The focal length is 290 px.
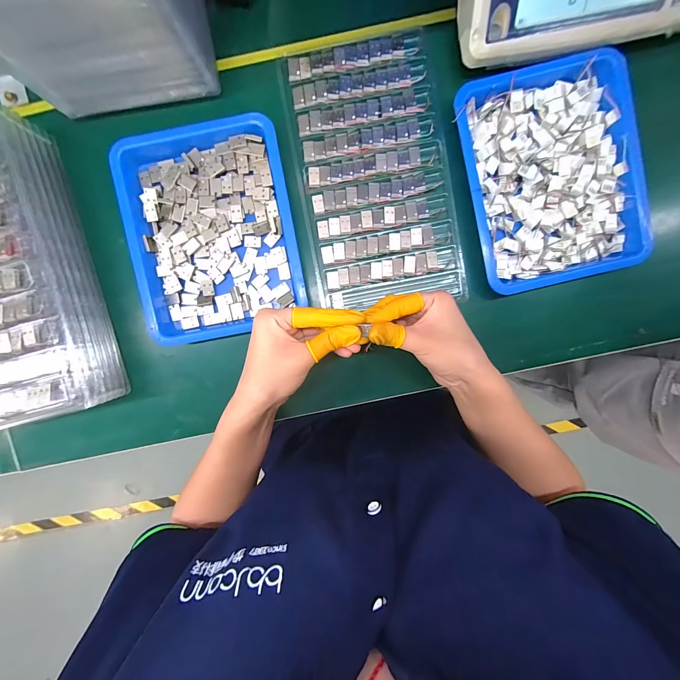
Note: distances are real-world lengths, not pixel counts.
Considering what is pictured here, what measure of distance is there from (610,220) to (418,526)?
365 millimetres

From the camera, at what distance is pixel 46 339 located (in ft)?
0.940

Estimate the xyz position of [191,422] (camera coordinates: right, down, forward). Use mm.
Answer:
(-181, 100, 357)

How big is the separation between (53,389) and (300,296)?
10.05 inches

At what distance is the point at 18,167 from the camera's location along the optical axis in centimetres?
27.7

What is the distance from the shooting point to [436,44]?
30.9 centimetres

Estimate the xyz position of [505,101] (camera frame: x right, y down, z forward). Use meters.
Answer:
(0.170, -0.245, 0.303)

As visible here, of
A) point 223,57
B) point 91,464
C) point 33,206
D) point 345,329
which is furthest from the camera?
point 91,464

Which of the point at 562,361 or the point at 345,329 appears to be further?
the point at 562,361

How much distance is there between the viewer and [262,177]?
1.024ft

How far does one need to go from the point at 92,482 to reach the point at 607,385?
9.120 feet

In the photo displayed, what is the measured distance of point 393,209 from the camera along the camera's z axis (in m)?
0.323

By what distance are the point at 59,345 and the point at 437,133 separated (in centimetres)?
44.4

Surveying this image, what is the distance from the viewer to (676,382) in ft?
1.260

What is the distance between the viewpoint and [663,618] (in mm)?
163

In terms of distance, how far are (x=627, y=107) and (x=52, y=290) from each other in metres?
0.598

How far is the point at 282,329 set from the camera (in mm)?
247

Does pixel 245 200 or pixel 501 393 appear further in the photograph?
pixel 245 200

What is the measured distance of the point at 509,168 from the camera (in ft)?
1.025

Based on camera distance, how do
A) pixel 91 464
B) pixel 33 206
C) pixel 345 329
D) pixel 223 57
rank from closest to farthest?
pixel 345 329 < pixel 33 206 < pixel 223 57 < pixel 91 464

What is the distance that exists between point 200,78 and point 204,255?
0.174m

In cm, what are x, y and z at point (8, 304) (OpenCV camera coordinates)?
(-31.6, -3.4, 28.1)
